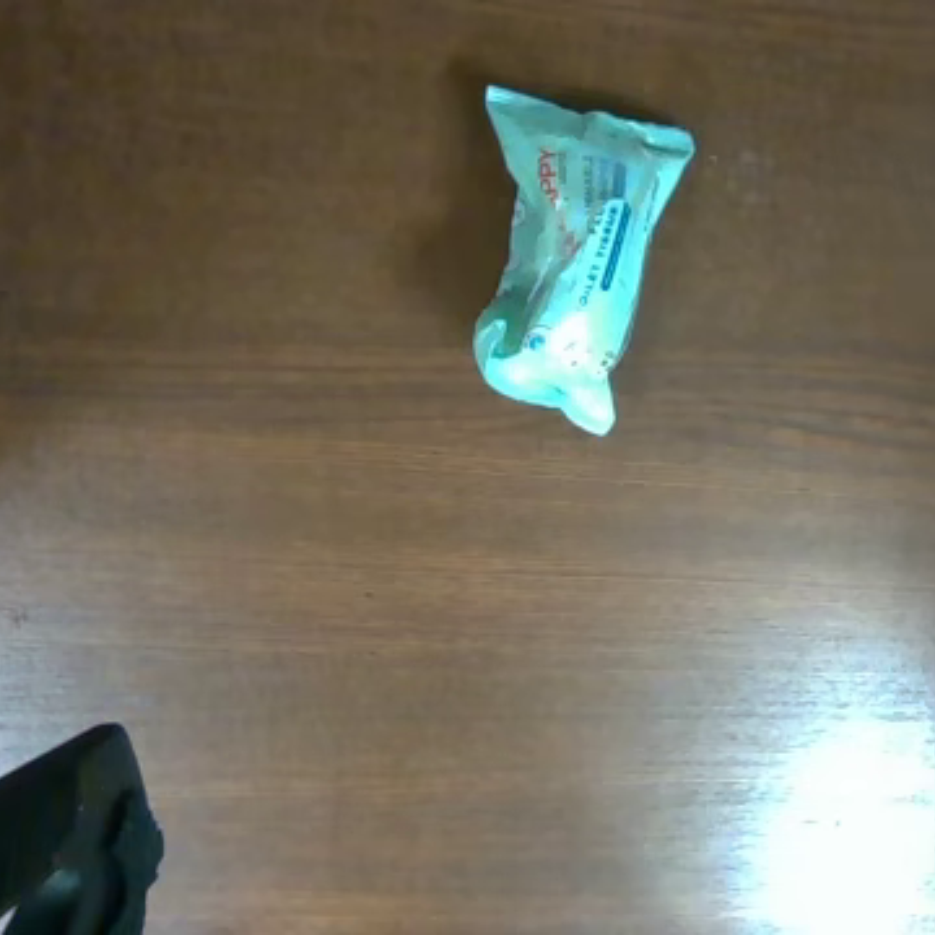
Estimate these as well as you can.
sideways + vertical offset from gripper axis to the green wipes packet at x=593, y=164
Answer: right: 0.5 inches, up: 1.4 inches
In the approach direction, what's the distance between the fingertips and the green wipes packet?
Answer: about 10.2 inches
